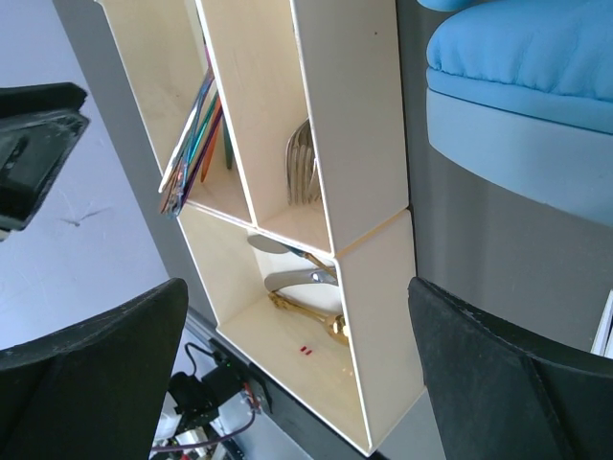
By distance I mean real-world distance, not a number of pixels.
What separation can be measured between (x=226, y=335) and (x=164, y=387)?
0.297 meters

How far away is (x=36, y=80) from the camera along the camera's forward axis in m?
0.675

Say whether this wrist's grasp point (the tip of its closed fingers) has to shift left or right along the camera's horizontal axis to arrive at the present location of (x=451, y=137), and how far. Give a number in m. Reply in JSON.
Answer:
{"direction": "right", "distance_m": 0.048}

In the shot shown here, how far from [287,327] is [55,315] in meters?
0.632

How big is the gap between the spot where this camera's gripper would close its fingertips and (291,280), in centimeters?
24.2

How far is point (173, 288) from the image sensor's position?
13.3 centimetres

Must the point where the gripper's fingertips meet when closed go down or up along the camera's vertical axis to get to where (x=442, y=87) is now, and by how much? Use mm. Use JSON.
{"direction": "up", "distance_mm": 63}

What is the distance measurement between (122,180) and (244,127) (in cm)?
67.9

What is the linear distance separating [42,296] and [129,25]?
665 mm

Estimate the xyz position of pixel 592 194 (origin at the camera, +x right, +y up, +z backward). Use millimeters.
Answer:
(64, 9, -83)

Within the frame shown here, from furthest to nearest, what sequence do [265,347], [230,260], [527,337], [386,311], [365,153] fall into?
[230,260]
[265,347]
[386,311]
[365,153]
[527,337]

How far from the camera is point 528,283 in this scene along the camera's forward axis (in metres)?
0.201

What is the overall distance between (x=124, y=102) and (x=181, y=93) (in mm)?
272

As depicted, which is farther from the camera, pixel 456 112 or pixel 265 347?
pixel 265 347

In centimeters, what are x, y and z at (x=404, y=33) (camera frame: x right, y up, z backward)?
(5.1, 10.4, -19.4)

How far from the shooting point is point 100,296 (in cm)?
82.3

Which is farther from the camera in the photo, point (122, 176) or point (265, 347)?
point (122, 176)

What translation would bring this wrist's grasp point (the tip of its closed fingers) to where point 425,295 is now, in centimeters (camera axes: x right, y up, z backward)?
(4.5, -0.1, 2.0)

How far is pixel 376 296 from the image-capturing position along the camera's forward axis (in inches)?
9.10

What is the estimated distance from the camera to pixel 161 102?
0.332 meters

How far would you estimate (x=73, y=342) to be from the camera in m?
0.083

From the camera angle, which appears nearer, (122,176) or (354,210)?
(354,210)

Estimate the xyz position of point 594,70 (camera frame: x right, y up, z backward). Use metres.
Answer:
(0.056, 0.032, -0.073)

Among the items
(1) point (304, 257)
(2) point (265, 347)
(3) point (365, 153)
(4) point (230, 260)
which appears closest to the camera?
(3) point (365, 153)

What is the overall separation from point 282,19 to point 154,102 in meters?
0.156

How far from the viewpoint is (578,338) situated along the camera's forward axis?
0.194 metres

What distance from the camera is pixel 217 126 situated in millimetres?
299
